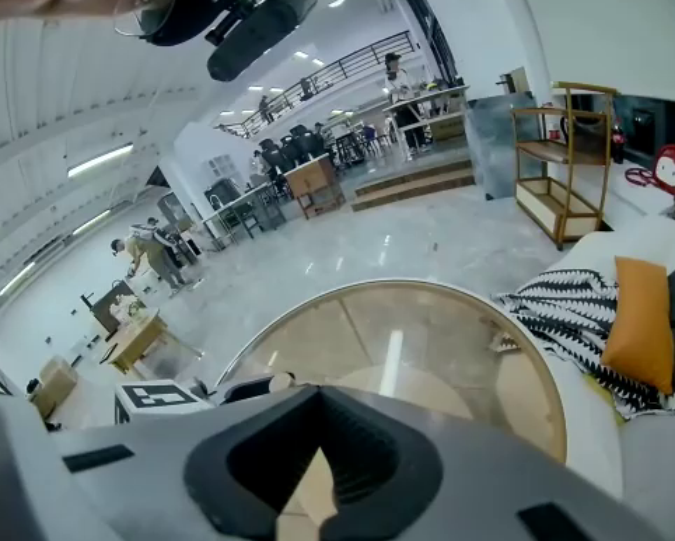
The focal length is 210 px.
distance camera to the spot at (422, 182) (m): 2.198
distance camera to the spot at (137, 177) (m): 3.505
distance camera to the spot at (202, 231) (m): 4.011
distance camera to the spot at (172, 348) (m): 1.540
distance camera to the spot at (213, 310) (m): 1.834
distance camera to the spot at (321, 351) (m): 0.525
